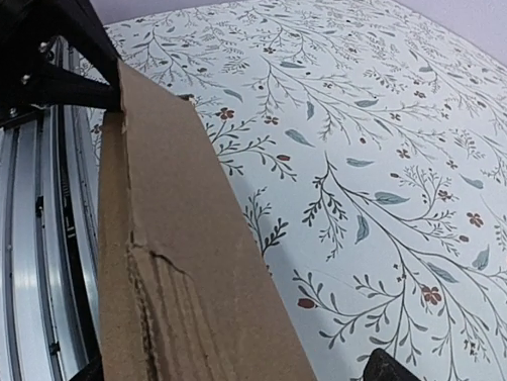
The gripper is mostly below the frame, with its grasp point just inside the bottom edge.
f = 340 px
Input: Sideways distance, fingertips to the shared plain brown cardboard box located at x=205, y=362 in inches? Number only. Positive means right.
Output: -0.3
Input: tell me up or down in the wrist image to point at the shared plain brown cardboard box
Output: up
